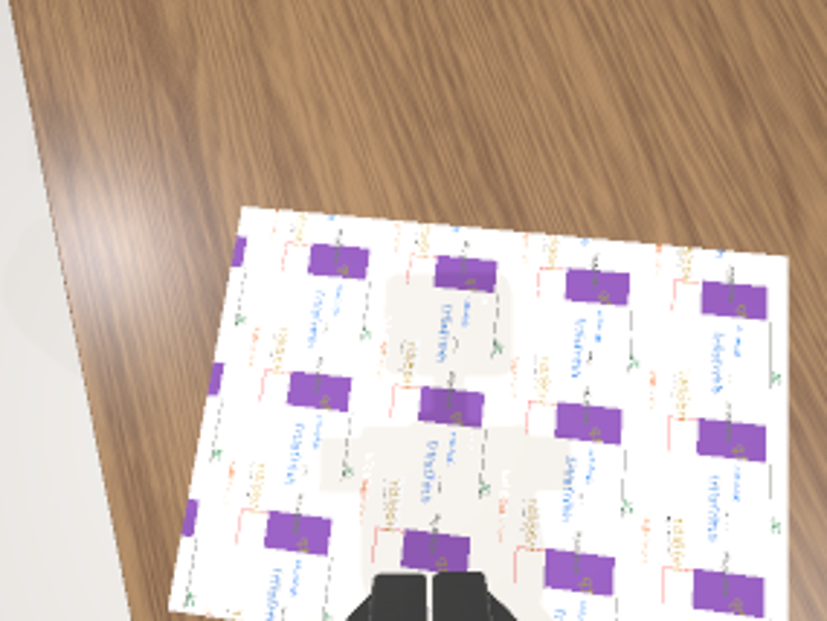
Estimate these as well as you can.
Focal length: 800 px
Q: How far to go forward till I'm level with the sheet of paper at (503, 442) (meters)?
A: 0.261 meters
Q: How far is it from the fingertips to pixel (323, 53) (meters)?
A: 0.382 meters
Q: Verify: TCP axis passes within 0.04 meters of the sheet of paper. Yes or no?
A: No
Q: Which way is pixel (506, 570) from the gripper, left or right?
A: Right
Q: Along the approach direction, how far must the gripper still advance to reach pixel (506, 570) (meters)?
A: 0.235 meters
